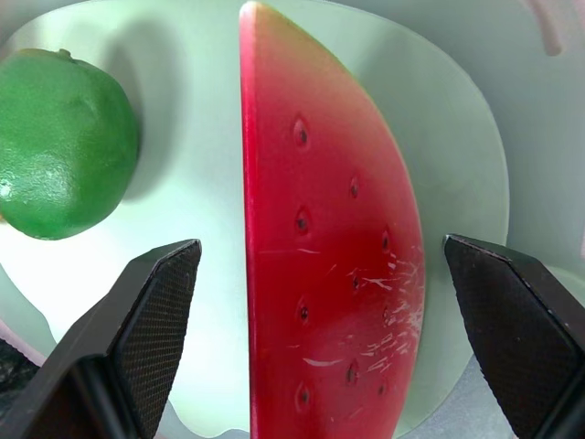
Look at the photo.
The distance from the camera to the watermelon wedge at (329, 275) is 7.6 centimeters.
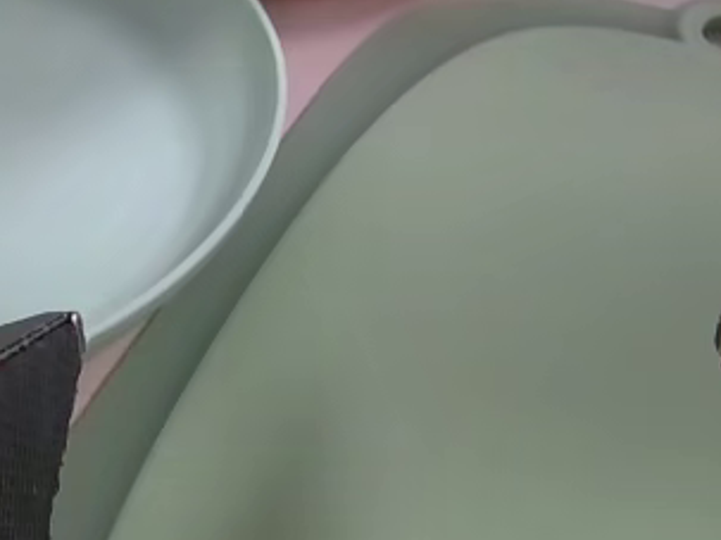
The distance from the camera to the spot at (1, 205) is 23.1 centimeters.
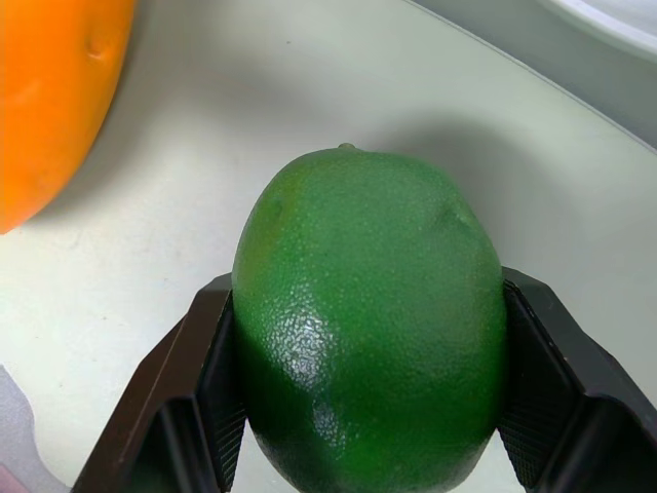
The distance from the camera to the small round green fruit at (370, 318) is 6.2 centimeters.
